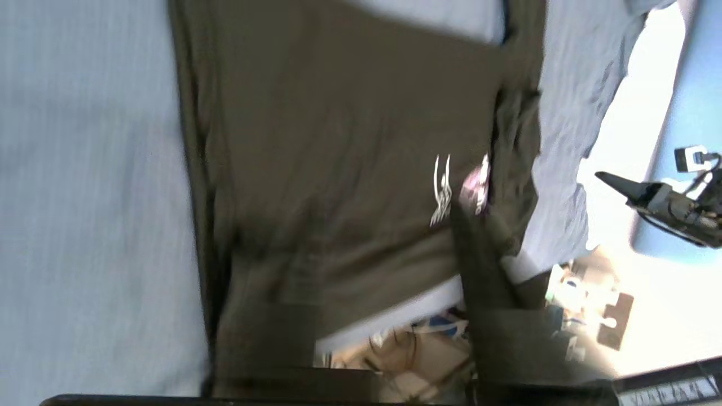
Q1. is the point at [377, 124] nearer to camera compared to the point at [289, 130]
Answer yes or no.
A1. no

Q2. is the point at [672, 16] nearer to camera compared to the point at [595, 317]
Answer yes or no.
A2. yes

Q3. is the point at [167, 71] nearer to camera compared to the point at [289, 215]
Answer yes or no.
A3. yes

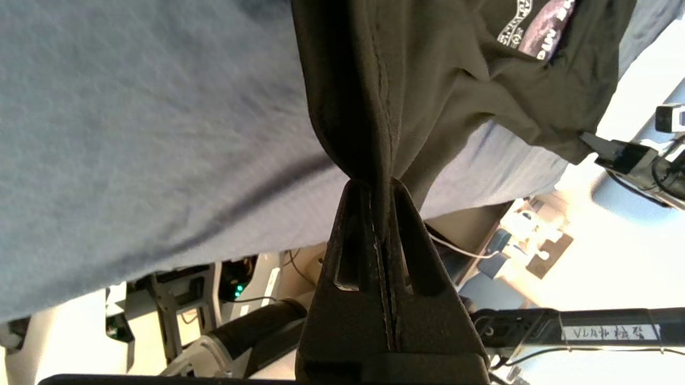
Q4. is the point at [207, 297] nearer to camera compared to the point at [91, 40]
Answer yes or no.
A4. no

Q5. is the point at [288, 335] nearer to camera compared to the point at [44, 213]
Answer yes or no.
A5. no

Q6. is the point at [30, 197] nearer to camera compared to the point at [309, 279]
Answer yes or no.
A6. yes

